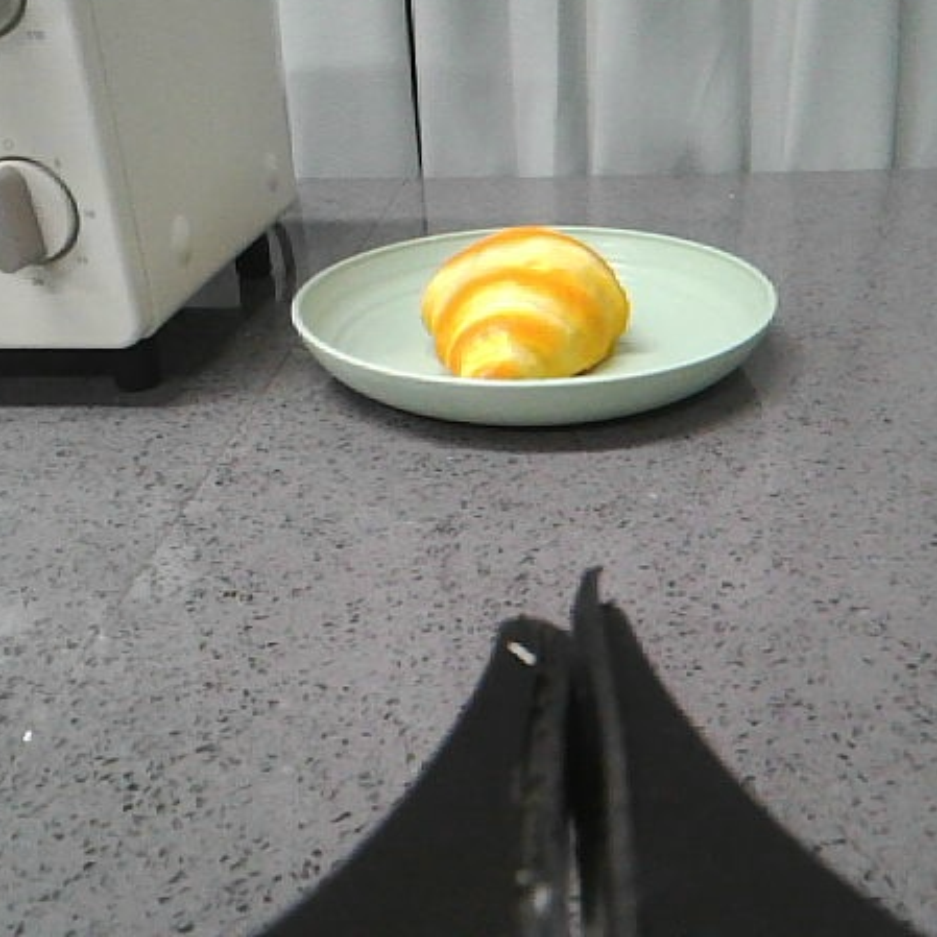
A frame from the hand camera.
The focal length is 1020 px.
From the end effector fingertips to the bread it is 27.0 cm.
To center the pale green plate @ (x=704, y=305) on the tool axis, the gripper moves 6.4 cm to the right and 4.4 cm down.
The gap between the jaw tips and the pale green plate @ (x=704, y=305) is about 35.2 cm.
